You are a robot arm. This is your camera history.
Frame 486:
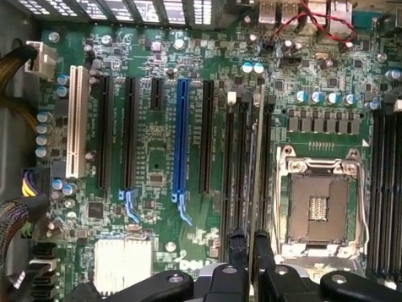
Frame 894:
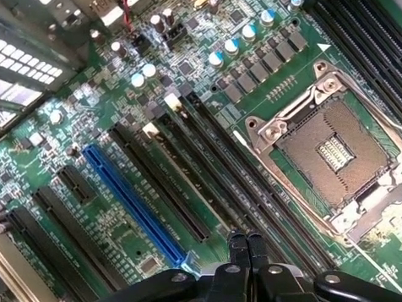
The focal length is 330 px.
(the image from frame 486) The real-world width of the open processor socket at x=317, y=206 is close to 7.7 cm.
